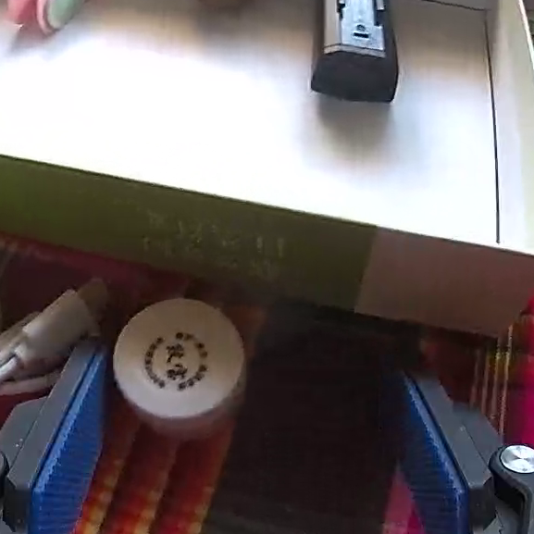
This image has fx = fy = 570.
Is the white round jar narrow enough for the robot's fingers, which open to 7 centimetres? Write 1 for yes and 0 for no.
1
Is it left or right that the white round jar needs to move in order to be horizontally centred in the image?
right
